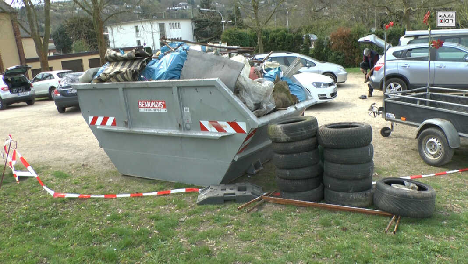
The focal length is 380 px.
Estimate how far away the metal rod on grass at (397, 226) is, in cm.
418.8
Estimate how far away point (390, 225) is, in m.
4.22
